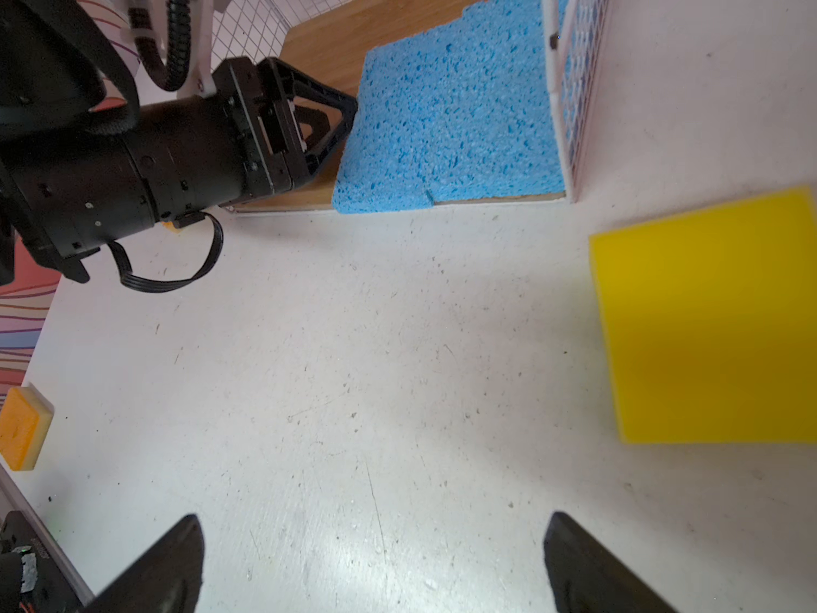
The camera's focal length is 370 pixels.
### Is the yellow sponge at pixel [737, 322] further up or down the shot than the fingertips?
The yellow sponge at pixel [737, 322] is further up in the shot.

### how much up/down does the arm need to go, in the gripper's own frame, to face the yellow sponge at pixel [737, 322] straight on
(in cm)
You need 3 cm up.

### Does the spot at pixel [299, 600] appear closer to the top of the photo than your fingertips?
No.

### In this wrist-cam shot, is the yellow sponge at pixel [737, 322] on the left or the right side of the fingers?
The yellow sponge at pixel [737, 322]? right.

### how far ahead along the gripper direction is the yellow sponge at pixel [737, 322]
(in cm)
6 cm.

